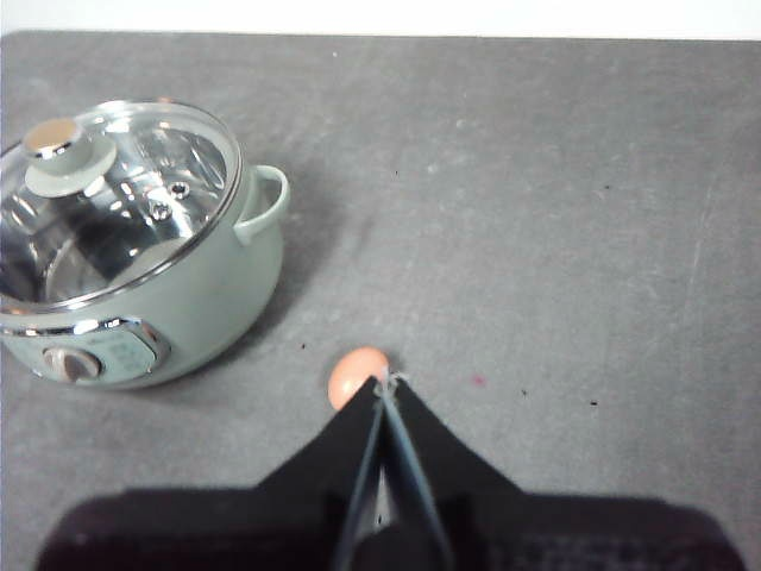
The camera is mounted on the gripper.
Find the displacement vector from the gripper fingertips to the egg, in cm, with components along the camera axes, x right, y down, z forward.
-2.2, 3.4, 30.2

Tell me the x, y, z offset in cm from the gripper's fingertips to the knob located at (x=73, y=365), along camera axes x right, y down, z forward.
-23.1, 3.0, 26.8

